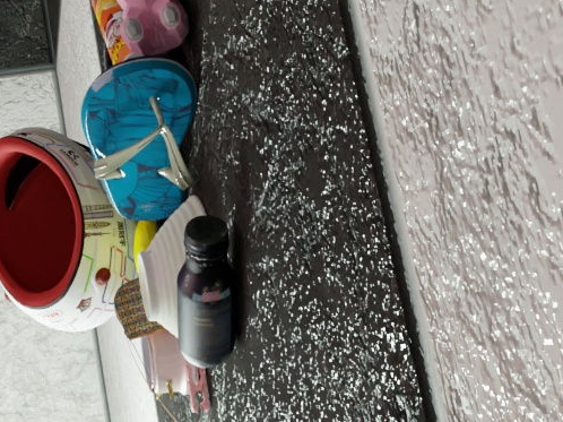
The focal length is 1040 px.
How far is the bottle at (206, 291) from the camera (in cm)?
96.8
